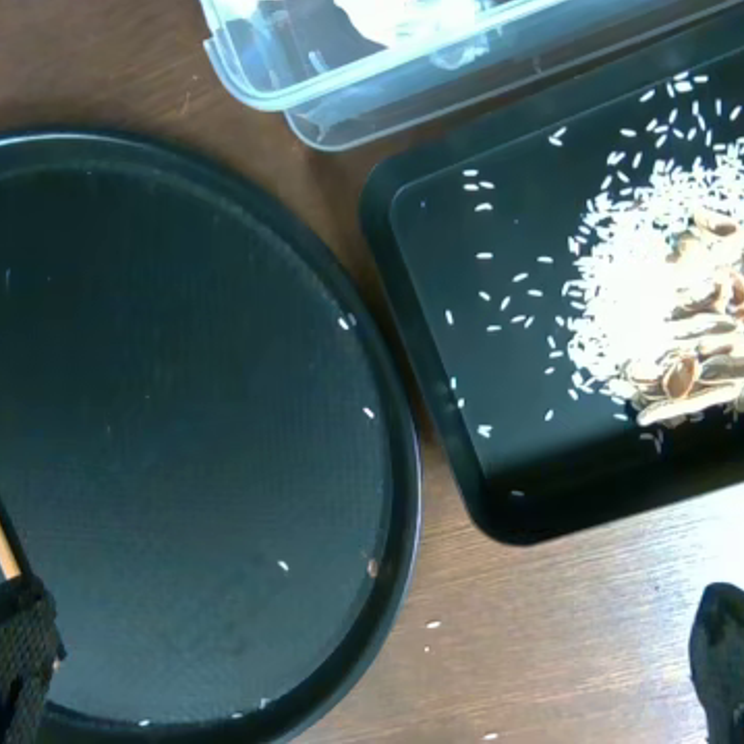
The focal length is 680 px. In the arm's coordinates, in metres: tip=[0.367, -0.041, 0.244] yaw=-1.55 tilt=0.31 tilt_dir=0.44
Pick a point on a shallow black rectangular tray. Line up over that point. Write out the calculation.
Shallow black rectangular tray: pixel (566, 473)
Going straight down, the gripper lands at: (436, 370)
Offset right in the picture ≈ 0.066 m
Offset up in the picture ≈ -0.050 m
Picture right, in the arm's axes = (cos(yaw), sin(yaw)) = (cos(-1.55), sin(-1.55)) = (0.021, -1.000)
Picture up, in the arm's axes = (-sin(yaw), cos(yaw)) = (1.000, 0.021)
Move = offset right × picture right + offset up × picture up = 0.066 × (0.021, -1.000) + (-0.050) × (1.000, 0.021) = (-0.049, -0.067) m
Goal = tip + move = (0.367, -0.041) + (-0.049, -0.067) = (0.318, -0.108) m
Distance to move = √((-0.049)² + (-0.067)²) = 0.083 m
Lined up already (within 0.02 m)? 0.083 ≥ 0.02, so no
